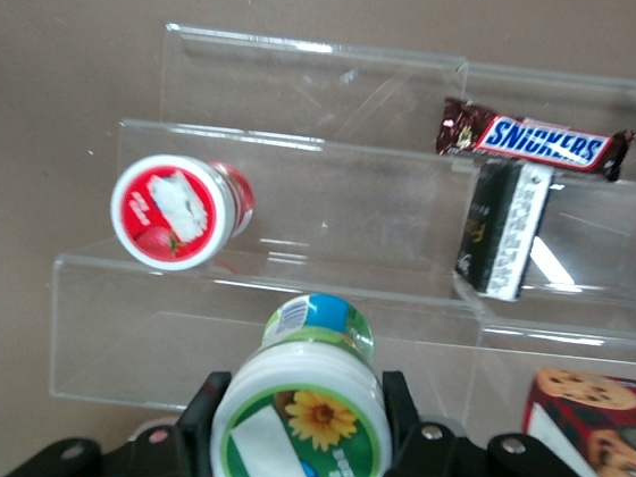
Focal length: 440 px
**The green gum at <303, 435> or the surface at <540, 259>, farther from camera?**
the surface at <540, 259>

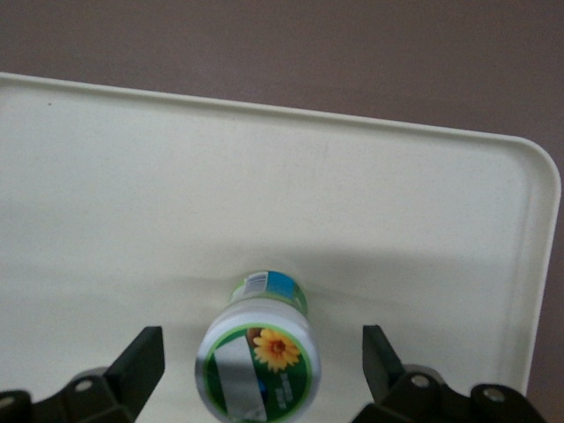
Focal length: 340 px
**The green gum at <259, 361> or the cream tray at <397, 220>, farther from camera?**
the cream tray

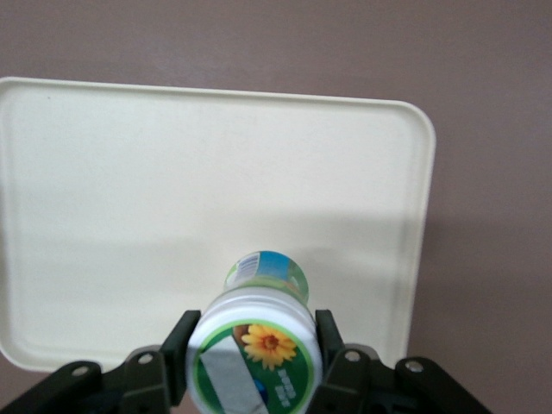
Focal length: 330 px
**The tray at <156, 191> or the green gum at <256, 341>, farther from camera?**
the tray

